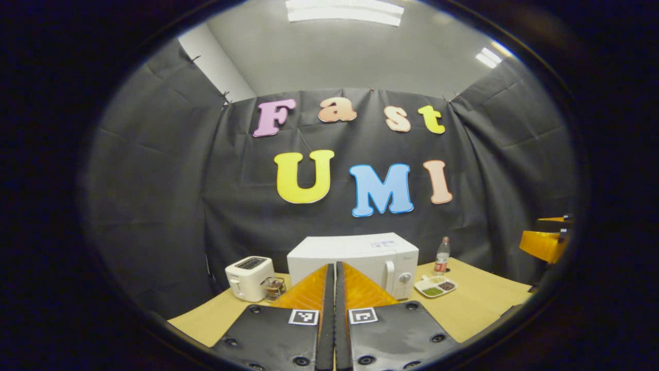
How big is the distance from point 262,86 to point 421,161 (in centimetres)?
262.4

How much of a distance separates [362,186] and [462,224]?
0.745 m

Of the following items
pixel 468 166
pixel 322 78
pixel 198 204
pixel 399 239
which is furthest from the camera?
pixel 322 78

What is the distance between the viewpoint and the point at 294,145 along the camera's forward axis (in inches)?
37.19

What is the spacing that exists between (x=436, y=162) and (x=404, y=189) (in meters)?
0.346

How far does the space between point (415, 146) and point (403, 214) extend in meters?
0.508

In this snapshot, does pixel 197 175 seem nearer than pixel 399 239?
No

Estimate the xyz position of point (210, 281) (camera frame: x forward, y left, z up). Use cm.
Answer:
(67.3, 76.5, -66.0)

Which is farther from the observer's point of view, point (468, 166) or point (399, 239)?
point (468, 166)

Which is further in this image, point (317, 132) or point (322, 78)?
point (322, 78)

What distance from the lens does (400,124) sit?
3.177 feet

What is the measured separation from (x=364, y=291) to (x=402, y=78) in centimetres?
265.0

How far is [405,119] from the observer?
3.215ft

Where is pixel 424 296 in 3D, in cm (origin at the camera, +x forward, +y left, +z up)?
(43.1, -36.6, -47.4)

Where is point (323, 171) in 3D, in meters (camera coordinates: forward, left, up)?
(0.894, 0.042, 0.113)

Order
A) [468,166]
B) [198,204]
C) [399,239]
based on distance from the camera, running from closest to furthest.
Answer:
[399,239] → [198,204] → [468,166]

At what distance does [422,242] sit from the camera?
2.655ft

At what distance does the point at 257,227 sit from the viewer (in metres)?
0.827

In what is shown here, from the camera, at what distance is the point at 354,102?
39.50 inches

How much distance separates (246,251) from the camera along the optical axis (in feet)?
2.681

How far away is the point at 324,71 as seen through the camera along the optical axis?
1802 mm

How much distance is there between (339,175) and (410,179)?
0.426 meters

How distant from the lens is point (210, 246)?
2.561 feet
